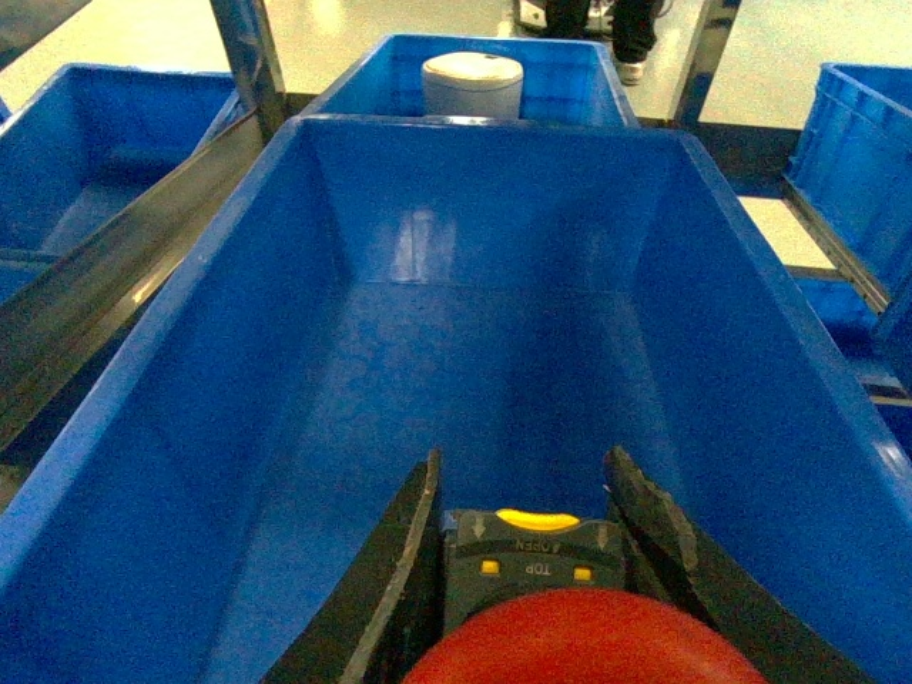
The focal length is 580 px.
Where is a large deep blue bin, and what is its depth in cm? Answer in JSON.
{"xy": [187, 328], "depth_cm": 30.8}
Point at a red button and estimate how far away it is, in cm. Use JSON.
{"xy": [584, 639], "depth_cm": 5.7}
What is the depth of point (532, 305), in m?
0.585
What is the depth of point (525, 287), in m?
0.604
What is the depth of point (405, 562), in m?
0.073
